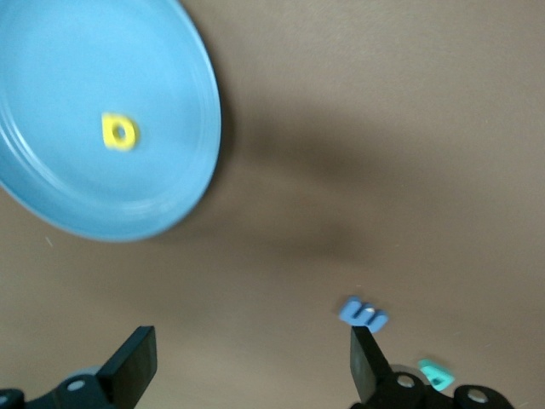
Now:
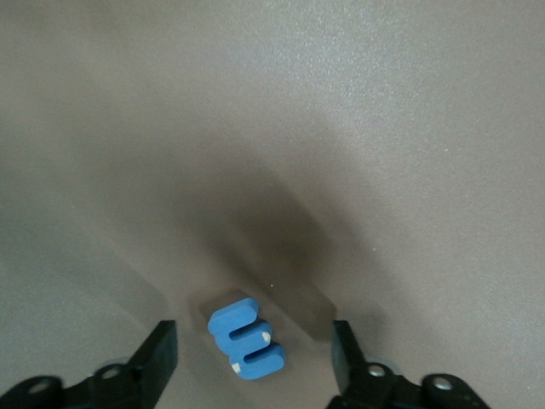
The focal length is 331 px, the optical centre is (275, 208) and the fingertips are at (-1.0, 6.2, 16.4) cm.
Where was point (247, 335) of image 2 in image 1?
[361, 314]
